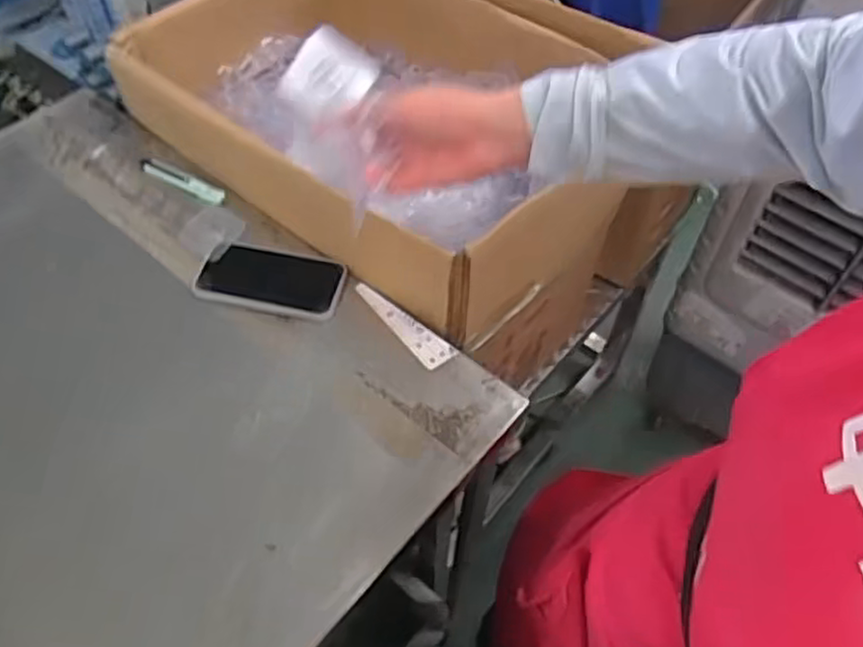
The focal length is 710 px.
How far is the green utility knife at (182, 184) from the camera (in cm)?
81.4
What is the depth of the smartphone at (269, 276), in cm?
73.0
